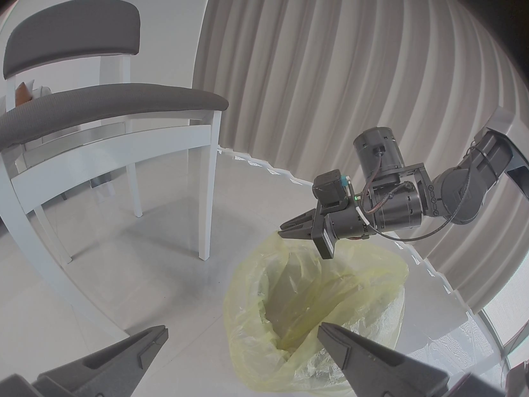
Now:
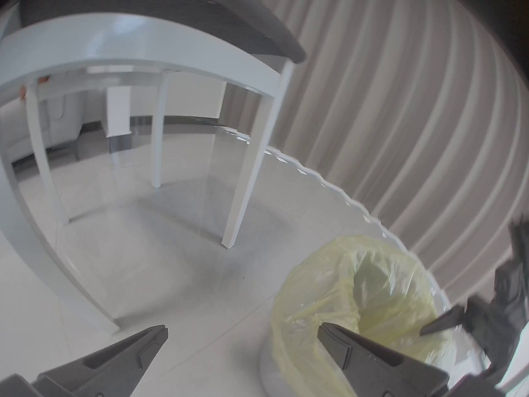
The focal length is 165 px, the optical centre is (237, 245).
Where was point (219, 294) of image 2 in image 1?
[201, 298]
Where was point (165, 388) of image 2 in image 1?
[168, 375]
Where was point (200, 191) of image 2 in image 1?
[177, 213]
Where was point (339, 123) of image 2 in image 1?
[300, 121]
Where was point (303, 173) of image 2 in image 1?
[273, 173]
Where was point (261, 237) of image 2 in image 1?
[233, 246]
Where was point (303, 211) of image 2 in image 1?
[272, 213]
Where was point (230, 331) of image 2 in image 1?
[212, 325]
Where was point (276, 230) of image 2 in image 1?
[246, 236]
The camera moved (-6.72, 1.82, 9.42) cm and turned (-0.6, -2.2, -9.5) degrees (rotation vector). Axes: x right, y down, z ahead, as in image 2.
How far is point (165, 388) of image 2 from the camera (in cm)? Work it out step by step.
Same point in image 1: (168, 375)
Lens distortion: too large to triangulate
Depth ≈ 20.8 cm
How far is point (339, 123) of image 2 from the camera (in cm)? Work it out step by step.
Same point in image 1: (300, 121)
Lens distortion: too large to triangulate
Depth ≈ 88.4 cm
